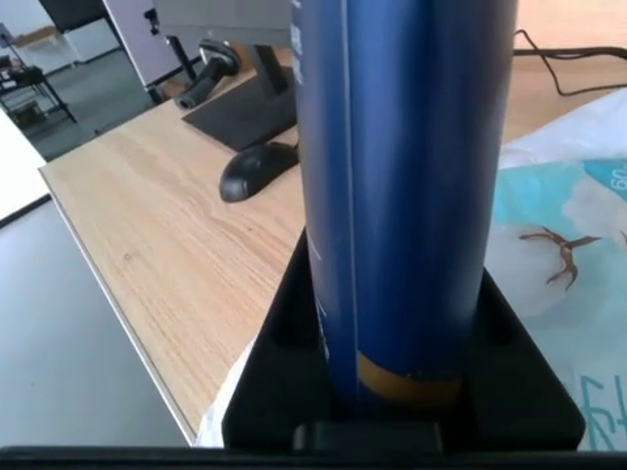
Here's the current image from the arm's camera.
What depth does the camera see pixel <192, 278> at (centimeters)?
34.0 centimeters
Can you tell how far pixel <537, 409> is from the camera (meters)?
0.065 meters
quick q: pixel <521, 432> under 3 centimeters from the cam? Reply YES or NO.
NO
